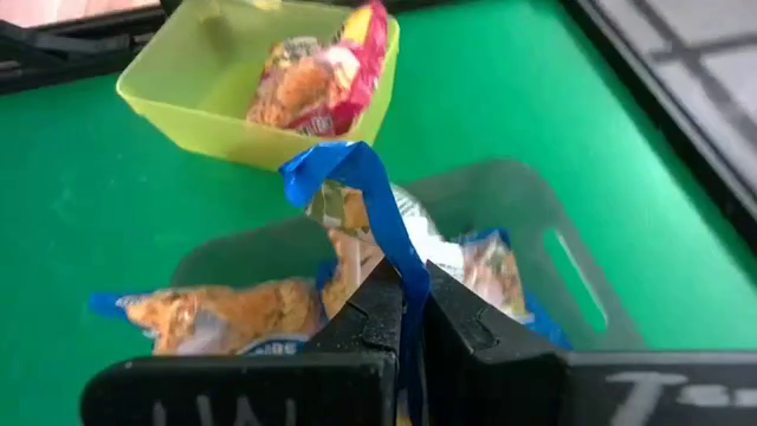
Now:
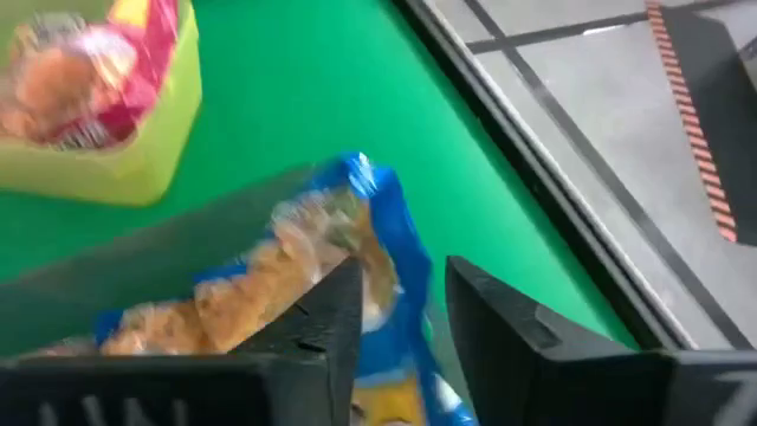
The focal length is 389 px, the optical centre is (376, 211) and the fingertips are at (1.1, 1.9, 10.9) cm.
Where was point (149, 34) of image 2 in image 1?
[367, 50]
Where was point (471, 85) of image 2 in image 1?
[655, 97]
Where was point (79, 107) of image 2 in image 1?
[314, 105]
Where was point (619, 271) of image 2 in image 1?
out of view
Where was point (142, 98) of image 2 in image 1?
[361, 98]
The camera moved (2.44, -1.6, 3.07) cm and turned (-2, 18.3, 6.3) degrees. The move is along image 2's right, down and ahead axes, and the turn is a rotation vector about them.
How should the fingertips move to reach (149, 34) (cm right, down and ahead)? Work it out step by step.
Same point in image 1: (367, 50)
Lens distortion: small
Corrected for the turn = (367, 50) rotated by (2, -18.3, -6.3) degrees = (216, 31)
Shift in x = 216 - 149 = 67 px
Pixels from centre = 216 - 376 = -160 px
Depth = (focal length × move right - pixels from centre × move ahead) / shift = (389 × 2.44 - (-160) × 3.07) / 67 = (949.16 - (-491.2)) / 67 = 1440.36 / 67 = 21.5 cm
Right of the camera ≈ -12.7 cm
Down from the camera ≈ -9.9 cm
Offset = (right, down, depth) - fingertips = (-12.7, -9.9, 21.5) - (1.1, 1.9, 10.9) = (-13.8, -11.8, 10.6) cm
Between the fingers? no
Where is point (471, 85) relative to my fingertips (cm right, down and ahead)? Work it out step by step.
Same point in image 1: (655, 97)
Lens distortion: small, but the point shifts too little to triangulate reliably
Depth by eye ≈ 31.9 cm
Right of the camera = (x - centre x) × depth / focal length = (471 - 376) × 31.9 / 389 = 7.8 cm
Down from the camera = (y - centre y) × depth / focal length = (85 - 211) × 31.9 / 389 = -10.3 cm
Offset = (right, down, depth) - fingertips = (7.8, -10.3, 31.9) - (1.1, 1.9, 10.9) = (6.7, -12.2, 21.0) cm
Between the fingers? no
